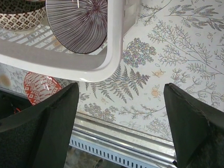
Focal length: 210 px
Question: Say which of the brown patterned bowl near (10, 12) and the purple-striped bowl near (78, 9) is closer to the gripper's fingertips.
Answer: That's the purple-striped bowl.

